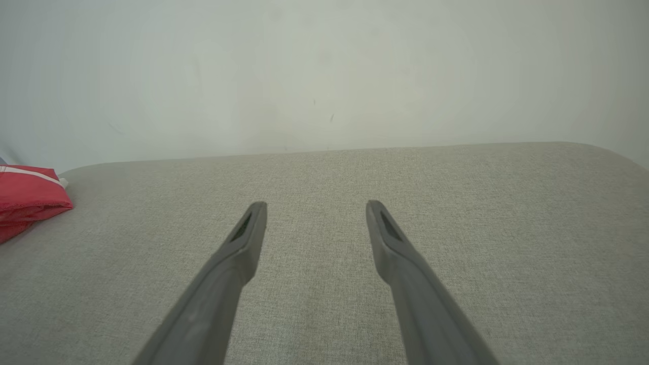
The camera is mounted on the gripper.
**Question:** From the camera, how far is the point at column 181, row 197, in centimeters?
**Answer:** 33 cm from the camera.

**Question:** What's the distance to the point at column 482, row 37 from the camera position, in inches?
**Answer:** It's roughly 16 in from the lens.

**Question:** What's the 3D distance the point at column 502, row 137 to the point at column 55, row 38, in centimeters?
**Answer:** 98 cm or so.

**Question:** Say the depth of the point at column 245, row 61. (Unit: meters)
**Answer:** The depth is 0.48 m.

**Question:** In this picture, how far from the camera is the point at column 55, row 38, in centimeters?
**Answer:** It's about 50 cm away.

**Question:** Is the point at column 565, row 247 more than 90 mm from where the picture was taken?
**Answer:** Yes.

